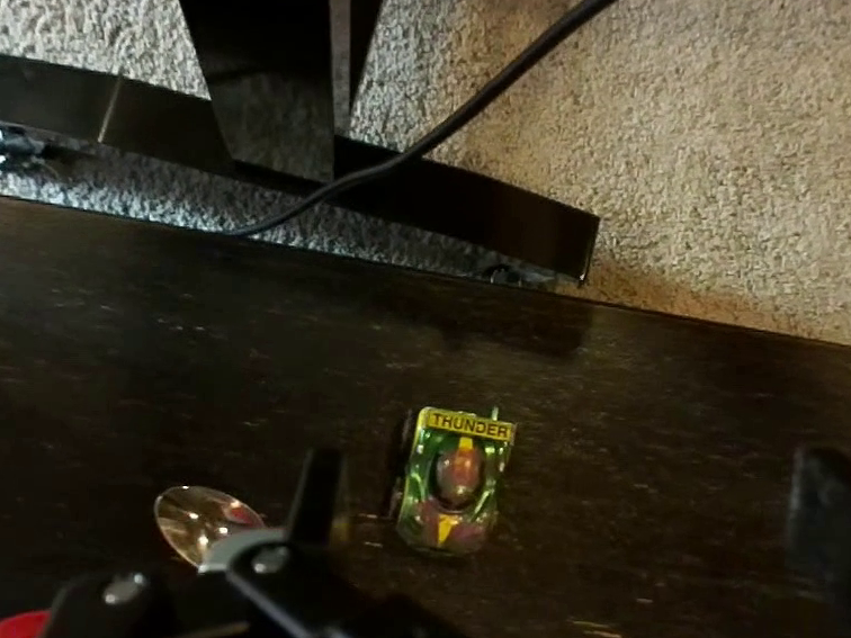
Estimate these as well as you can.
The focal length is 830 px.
From one end to the other, the small shiny green toy car is roughly 7.9 centimetres.
The breadth of the small shiny green toy car is about 5.4 centimetres.
From the viewpoint of this photo, the shiny spoon is 45.0 centimetres away.
